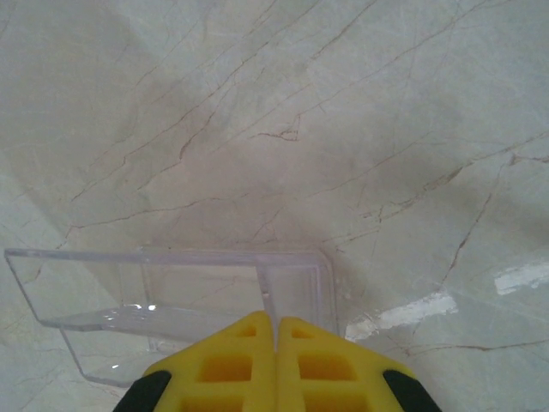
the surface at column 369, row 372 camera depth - 6.1 cm
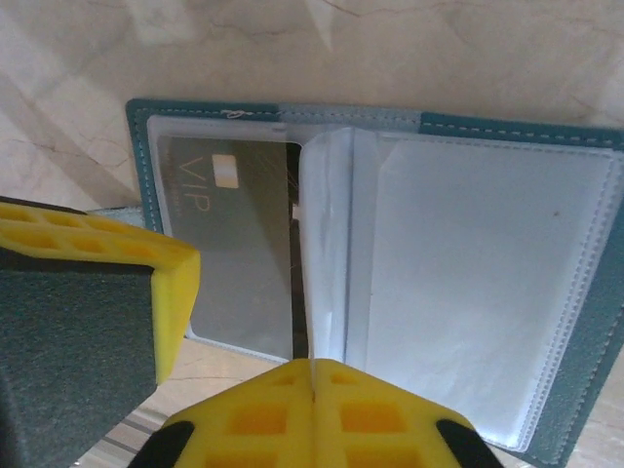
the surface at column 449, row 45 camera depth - 9.6 cm
